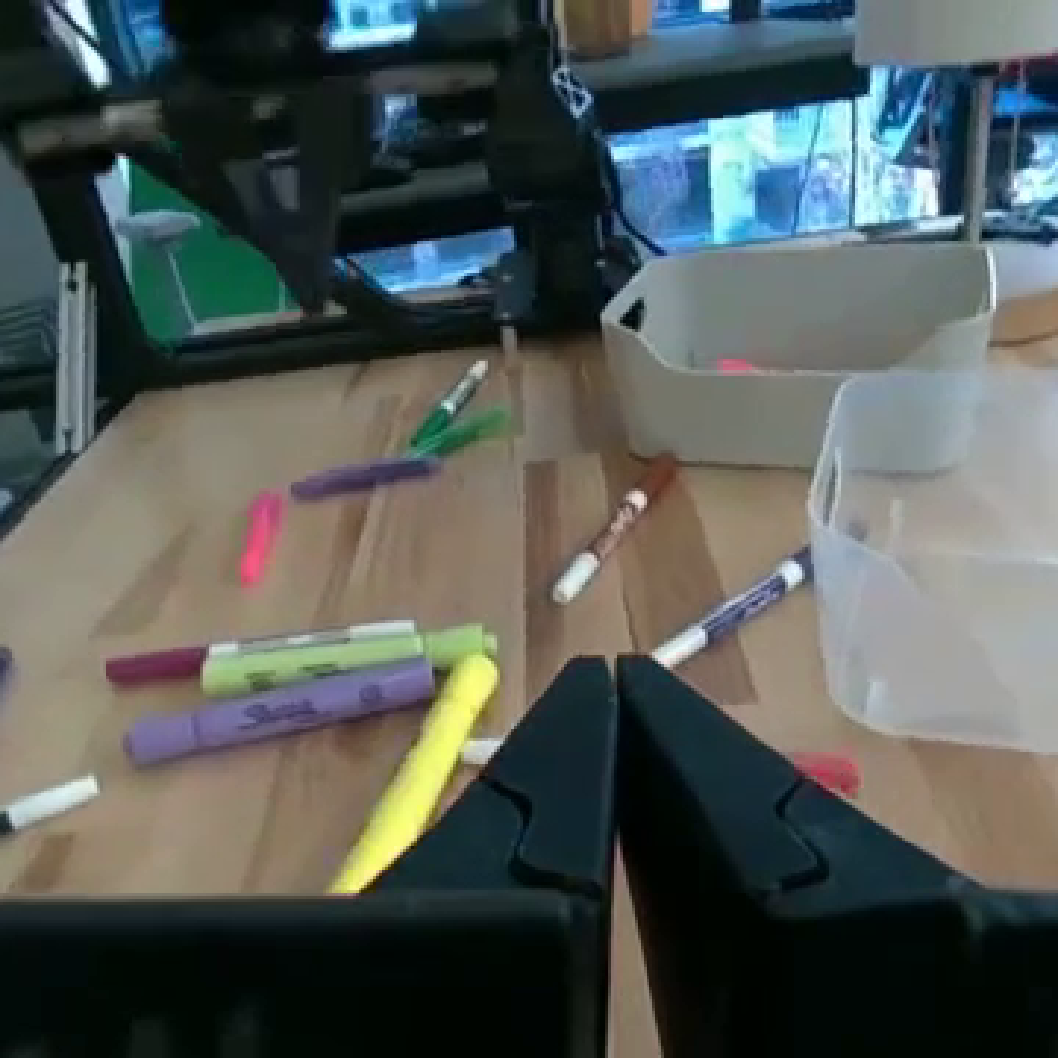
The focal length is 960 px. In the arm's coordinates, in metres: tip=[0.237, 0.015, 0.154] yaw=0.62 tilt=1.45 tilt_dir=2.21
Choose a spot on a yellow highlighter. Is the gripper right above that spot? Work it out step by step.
Yellow highlighter: at (409, 797)
Spot straight below the gripper: below the picture
Offset right in the picture ≈ -0.074 m
Offset up in the picture ≈ 0.151 m
Picture right, in the arm's axes = (cos(yaw), sin(yaw)) = (cos(0.62), sin(0.62)) = (0.814, 0.581)
Picture up, in the arm's axes = (-sin(yaw), cos(yaw)) = (-0.581, 0.814)
Move = offset right × picture right + offset up × picture up = -0.074 × (0.814, 0.581) + 0.151 × (-0.581, 0.814) = (-0.148, 0.080) m
New position = tip + move = (0.237, 0.015) + (-0.148, 0.080) = (0.089, 0.095) m
Distance to move = √((-0.148)² + 0.080²) = 0.168 m
Lined up (within 0.02 m)? 0.168 ≥ 0.02, so no
